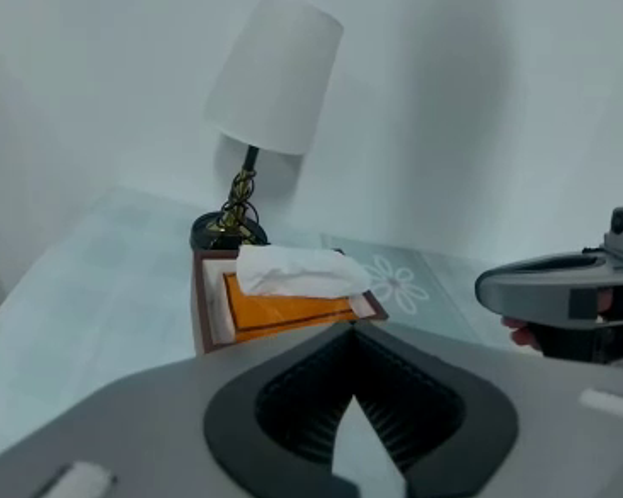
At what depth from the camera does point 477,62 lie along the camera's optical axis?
365mm

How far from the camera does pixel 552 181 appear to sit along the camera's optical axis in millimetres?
566

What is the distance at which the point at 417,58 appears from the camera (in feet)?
1.197

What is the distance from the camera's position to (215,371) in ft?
0.246

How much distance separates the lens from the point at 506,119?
44.3 cm

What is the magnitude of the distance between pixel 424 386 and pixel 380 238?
0.565m

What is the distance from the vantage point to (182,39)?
1.059ft

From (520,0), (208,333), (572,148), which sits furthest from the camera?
(572,148)

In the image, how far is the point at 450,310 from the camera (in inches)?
19.22

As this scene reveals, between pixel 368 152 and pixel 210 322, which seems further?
pixel 368 152

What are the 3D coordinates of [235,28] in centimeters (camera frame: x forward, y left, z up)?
(32.1, 13.9, 34.5)

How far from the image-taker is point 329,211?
0.549m

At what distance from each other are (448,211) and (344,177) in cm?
29.8

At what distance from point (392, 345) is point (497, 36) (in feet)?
2.071

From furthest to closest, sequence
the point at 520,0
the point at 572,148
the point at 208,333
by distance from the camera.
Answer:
the point at 572,148, the point at 520,0, the point at 208,333

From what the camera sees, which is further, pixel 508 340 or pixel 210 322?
pixel 508 340

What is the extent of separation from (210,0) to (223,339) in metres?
0.474

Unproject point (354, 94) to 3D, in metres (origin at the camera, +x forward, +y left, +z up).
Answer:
(0.404, -0.072, 0.279)

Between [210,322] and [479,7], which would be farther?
[479,7]

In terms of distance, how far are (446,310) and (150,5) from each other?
0.779 metres

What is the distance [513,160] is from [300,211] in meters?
0.565

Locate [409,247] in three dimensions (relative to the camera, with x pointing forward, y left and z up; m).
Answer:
(0.640, -0.254, 0.000)

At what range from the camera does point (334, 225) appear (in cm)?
57.1
